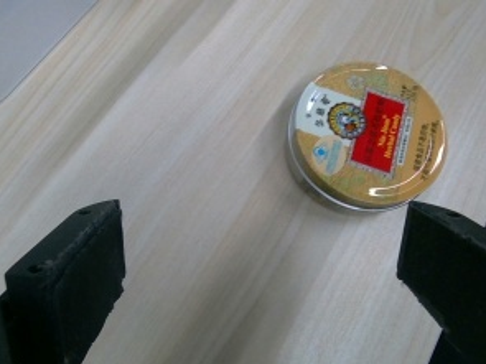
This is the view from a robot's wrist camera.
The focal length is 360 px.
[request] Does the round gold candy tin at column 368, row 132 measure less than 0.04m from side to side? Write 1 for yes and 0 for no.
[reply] 0
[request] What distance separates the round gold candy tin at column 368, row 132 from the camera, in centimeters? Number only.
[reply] 15.8
